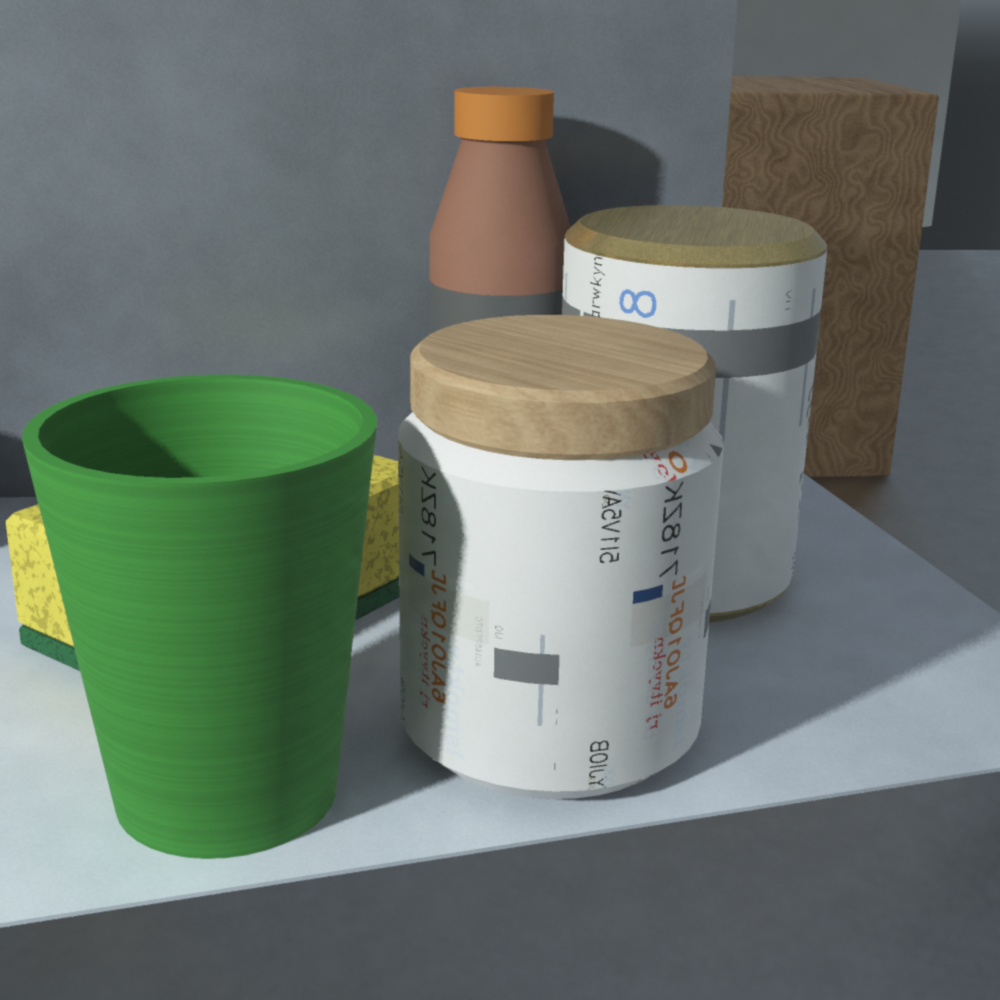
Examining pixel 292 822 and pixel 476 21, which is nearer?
pixel 292 822

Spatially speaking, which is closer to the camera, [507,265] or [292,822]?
[292,822]

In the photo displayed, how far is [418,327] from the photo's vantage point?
47.4 cm

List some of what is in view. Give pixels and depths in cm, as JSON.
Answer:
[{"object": "jar", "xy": [556, 550], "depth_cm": 28.5}]

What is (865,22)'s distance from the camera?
5.136 m

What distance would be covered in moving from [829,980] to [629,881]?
9.95 inches

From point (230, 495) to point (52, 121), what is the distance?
24.1 centimetres

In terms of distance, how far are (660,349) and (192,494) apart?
11.4cm

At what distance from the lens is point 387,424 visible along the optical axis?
1.593 ft

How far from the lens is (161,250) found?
456mm

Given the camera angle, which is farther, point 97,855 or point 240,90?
point 240,90

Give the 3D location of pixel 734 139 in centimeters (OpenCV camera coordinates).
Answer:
(44.0, -67.7, 257.6)

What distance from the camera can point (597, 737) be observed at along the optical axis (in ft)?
0.994

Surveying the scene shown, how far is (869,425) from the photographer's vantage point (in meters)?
2.815

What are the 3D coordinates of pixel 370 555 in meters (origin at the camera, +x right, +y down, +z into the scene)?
(-0.037, 0.016, 0.395)

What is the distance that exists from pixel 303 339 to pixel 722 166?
0.505 feet

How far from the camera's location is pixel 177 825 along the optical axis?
28.7 cm

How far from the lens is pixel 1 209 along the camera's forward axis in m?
0.447
